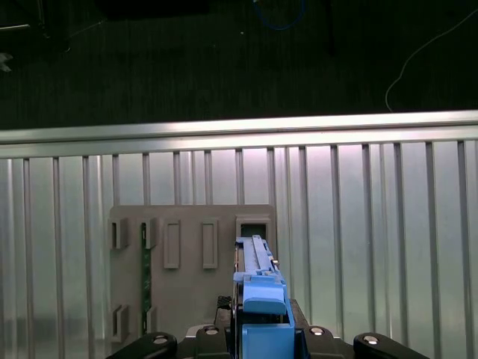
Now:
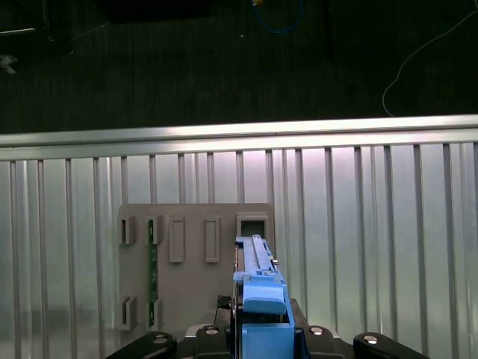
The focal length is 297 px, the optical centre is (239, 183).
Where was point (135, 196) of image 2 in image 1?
[127, 197]
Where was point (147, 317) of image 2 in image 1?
[139, 327]
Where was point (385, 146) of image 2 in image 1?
[394, 143]
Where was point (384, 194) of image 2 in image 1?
[394, 194]
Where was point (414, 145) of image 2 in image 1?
[427, 142]
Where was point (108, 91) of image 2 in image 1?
[105, 90]
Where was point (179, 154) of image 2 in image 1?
[174, 152]
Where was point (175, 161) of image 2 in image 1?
[171, 160]
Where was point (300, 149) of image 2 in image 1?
[304, 146]
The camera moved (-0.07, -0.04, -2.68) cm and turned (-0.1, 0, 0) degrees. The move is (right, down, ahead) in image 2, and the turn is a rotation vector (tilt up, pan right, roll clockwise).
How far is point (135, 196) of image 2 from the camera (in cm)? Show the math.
Same point in image 1: (127, 197)
Lens distortion: small
Corrected for the turn = (127, 197) rotated by (0.1, 0, 0) degrees = (127, 196)
Parallax in x = 127 − 135 = -8 px, too small to triangulate
Depth by eye ≈ 40.2 cm
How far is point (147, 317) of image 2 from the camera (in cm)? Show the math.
Same point in image 1: (139, 327)
Lens distortion: small
Corrected for the turn = (139, 327) rotated by (0.1, 0, 0) degrees = (139, 326)
Parallax in y = 326 − 317 = 9 px, too small to triangulate
Depth by eye ≈ 37.3 cm
